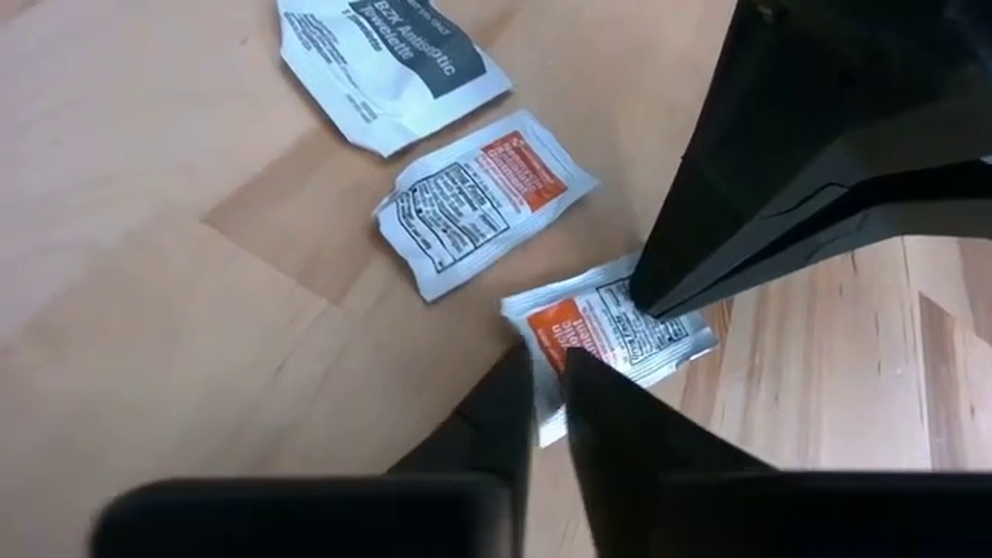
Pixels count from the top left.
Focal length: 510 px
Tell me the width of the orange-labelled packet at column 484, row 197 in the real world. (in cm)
Something like 3.0 cm.
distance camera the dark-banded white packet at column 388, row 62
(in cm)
Roughly 12.7 cm.
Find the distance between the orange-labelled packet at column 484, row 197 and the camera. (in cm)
I'd say 12.6 cm.
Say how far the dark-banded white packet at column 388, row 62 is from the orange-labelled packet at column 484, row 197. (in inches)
My estimate is 1.7 in.
